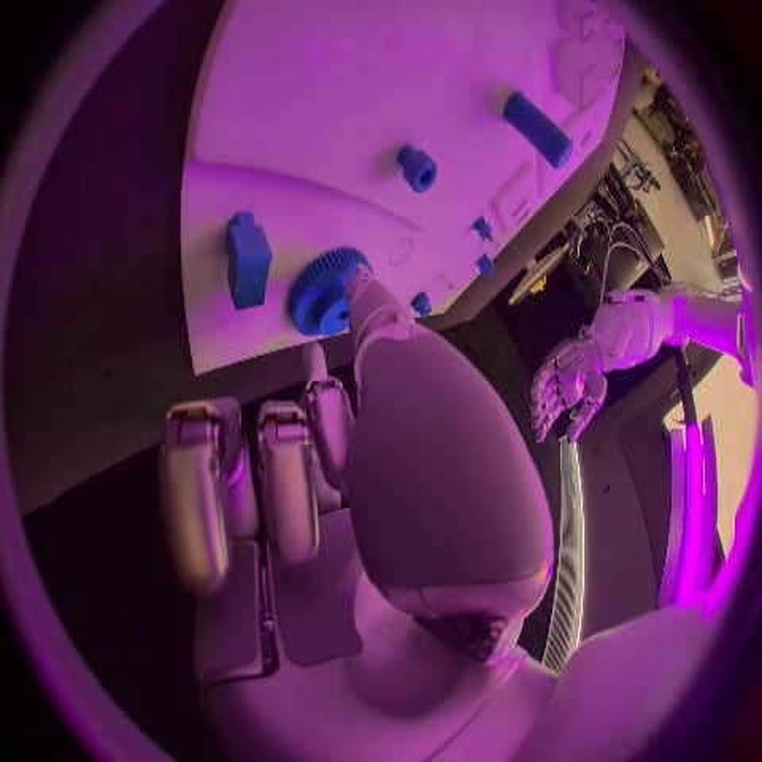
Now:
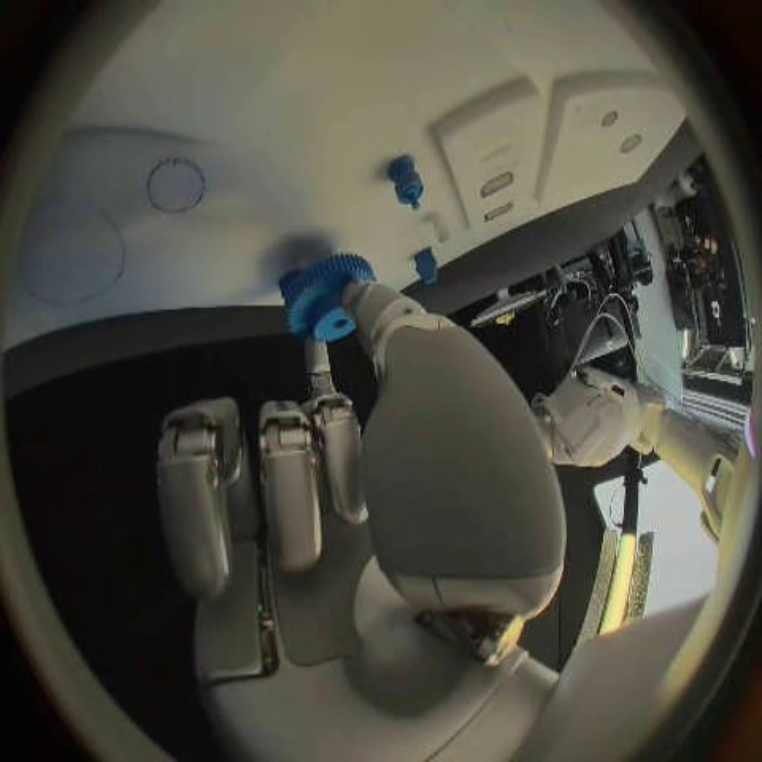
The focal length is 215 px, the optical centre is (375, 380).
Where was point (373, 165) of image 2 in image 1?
[468, 224]
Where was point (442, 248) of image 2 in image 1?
[492, 250]
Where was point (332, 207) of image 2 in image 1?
[449, 249]
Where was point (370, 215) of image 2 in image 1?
[462, 247]
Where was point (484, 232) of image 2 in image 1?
[516, 230]
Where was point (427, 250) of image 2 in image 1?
[484, 255]
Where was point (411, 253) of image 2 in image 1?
[476, 260]
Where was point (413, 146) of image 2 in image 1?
[484, 209]
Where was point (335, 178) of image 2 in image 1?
[454, 235]
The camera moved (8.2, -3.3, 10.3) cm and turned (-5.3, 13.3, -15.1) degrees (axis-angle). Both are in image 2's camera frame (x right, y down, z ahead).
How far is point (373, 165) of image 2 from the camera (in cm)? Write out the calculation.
Same point in image 1: (468, 224)
Lens distortion: too large to triangulate
Estimated depth ≈ 8.4 cm
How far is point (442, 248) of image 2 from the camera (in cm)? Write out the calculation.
Same point in image 1: (492, 250)
Lens distortion: too large to triangulate
Estimated depth ≈ 19.5 cm
